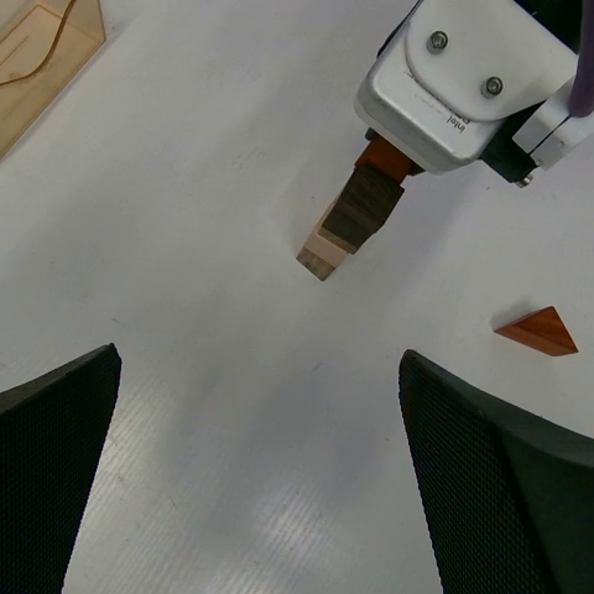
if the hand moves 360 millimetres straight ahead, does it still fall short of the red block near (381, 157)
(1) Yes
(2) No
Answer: (2) No
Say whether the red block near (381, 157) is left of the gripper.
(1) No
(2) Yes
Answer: (1) No
